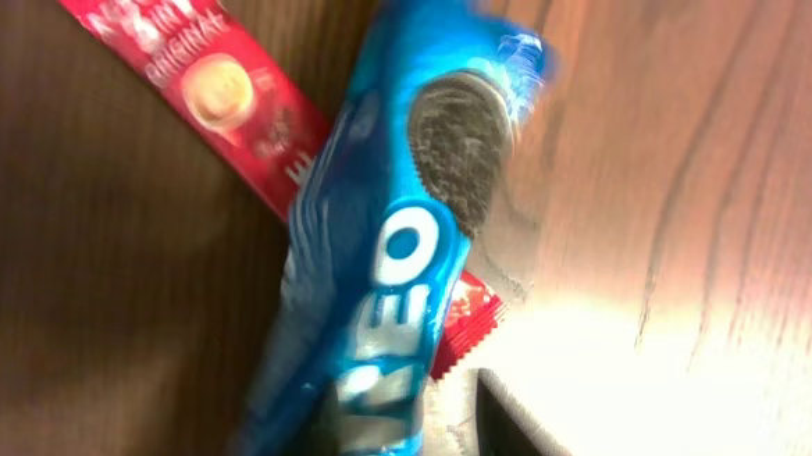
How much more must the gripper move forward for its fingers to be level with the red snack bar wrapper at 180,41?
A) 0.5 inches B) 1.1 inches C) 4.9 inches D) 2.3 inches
D) 2.3 inches
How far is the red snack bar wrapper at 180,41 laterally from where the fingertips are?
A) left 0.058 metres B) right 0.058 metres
A) left 0.058 metres
